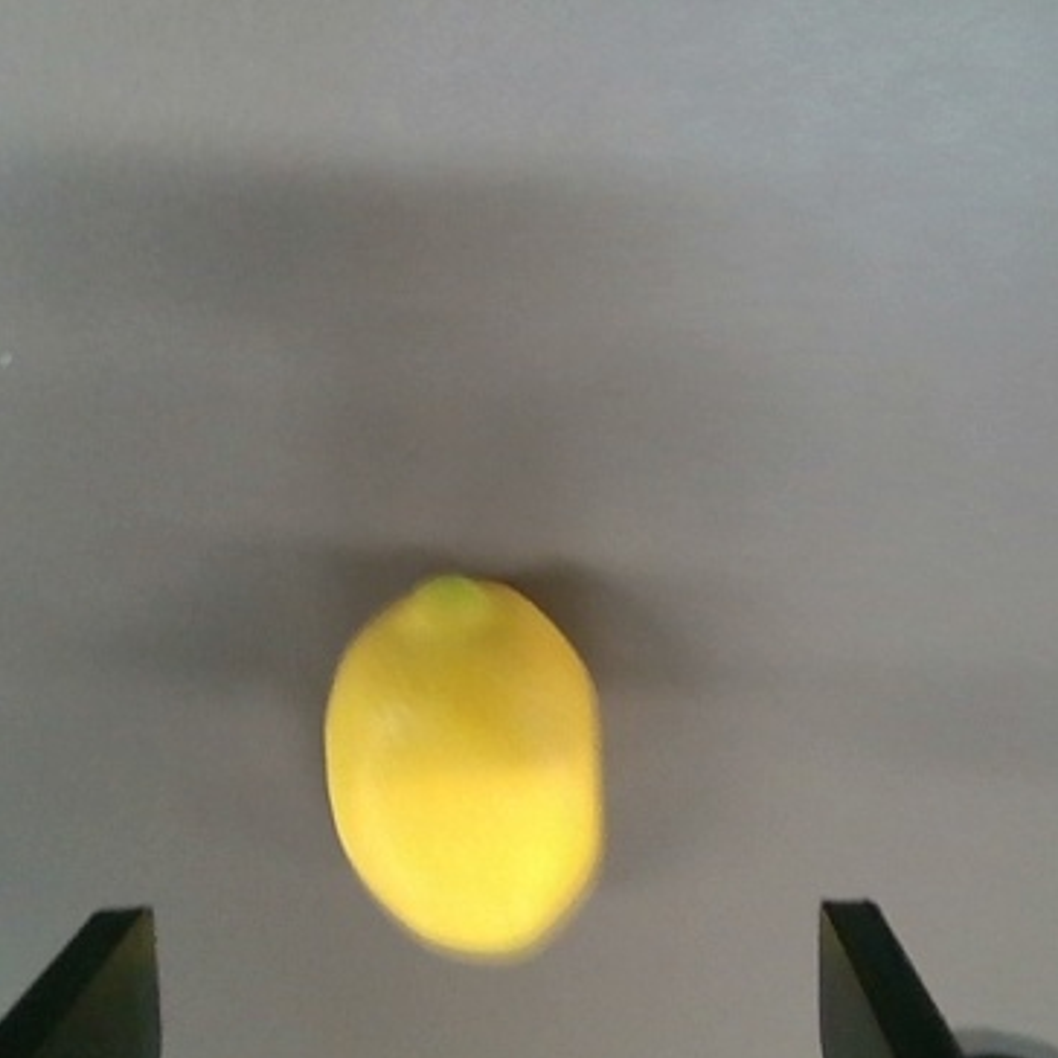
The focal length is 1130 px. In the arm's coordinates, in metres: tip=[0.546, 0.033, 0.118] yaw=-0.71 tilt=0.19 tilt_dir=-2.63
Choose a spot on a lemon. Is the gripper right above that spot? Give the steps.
Lemon: at (460, 728)
Where the gripper would land: (530, 689)
Gap right in the picture ~ -0.013 m
Gap up in the picture ~ -0.005 m
Picture right, in the arm's axes = (cos(yaw), sin(yaw)) = (cos(-0.71), sin(-0.71)) = (0.758, -0.652)
Picture up, in the arm's axes = (-sin(yaw), cos(yaw)) = (0.652, 0.758)
Move = gap right * picture right + gap up * picture up = -0.013 * (0.758, -0.652) + (-0.005) * (0.652, 0.758) = (-0.013, 0.005) m
New position = tip + move = (0.546, 0.033) + (-0.013, 0.005) = (0.533, 0.038) m
Length of the move = sqrt((-0.013)**2 + 0.005**2) = 0.014 m
Lined up (within 0.02 m)? 0.014 < 0.02, so yes
